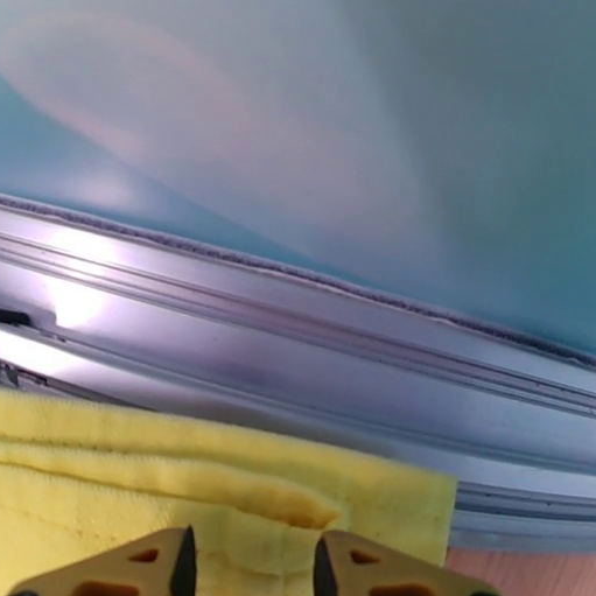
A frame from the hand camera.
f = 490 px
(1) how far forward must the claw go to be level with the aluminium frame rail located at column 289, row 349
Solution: About 83 mm, forward only.
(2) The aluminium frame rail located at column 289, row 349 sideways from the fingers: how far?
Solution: Estimate: 8 mm to the right.
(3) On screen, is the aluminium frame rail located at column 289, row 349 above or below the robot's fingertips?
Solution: The aluminium frame rail located at column 289, row 349 appears above the robot's fingertips in the shot.
